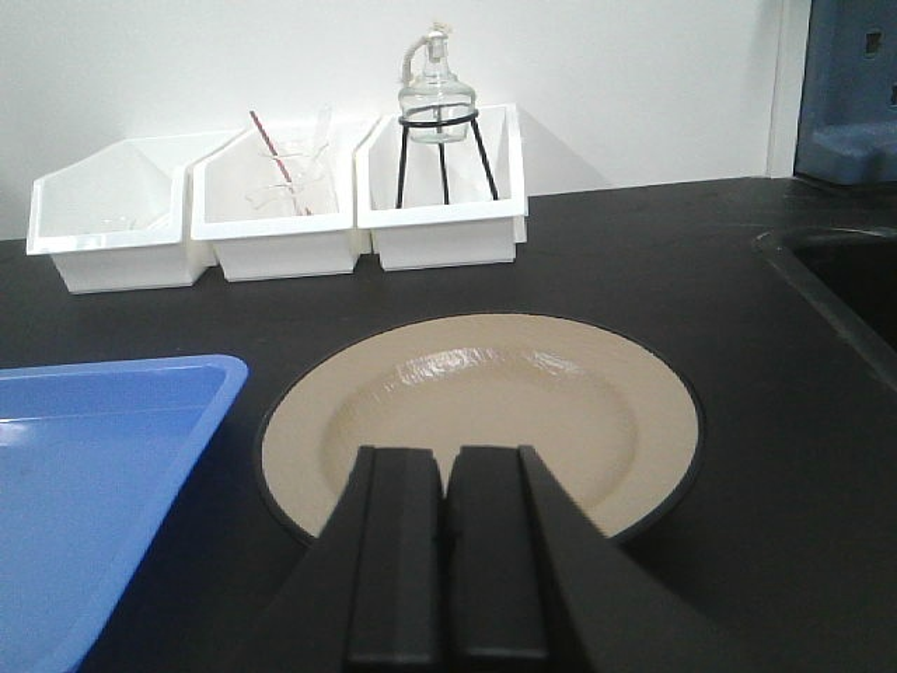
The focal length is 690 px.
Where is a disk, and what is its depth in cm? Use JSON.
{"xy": [477, 400], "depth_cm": 41.0}
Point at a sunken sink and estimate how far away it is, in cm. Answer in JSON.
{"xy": [841, 281], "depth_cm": 56.2}
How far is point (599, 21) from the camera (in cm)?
75.1
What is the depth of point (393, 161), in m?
0.72
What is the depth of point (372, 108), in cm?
80.5
